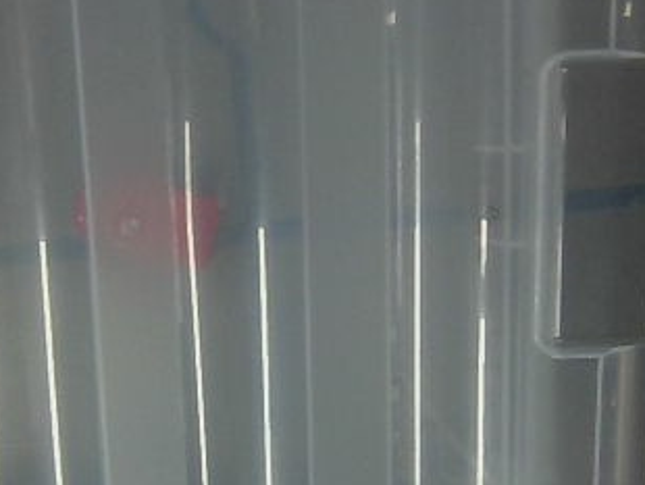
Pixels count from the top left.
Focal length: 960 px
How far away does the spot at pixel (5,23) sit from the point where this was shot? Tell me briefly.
Roughly 272 mm from the viewpoint.
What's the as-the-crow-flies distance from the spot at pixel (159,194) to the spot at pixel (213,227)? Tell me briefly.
Best guess: 19 mm.
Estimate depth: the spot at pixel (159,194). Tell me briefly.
About 286 mm from the camera.
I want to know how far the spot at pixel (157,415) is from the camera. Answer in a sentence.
I'd say 294 mm.
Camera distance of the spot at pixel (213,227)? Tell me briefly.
289 mm from the camera.
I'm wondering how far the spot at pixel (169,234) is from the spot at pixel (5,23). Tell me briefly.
Approximately 74 mm.
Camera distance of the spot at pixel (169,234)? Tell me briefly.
About 288 mm from the camera.
